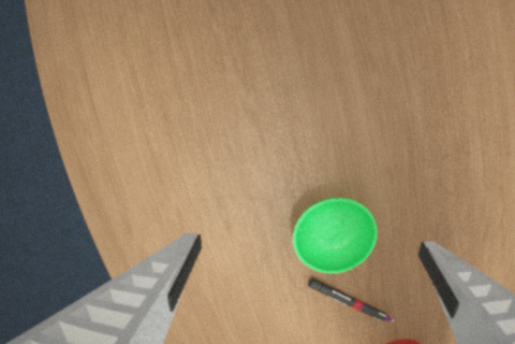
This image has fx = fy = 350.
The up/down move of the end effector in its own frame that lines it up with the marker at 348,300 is 21.9 centimetres down.
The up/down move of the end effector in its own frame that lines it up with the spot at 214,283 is 20.0 centimetres down.
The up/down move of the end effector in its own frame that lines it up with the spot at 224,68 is 5.8 centimetres up.
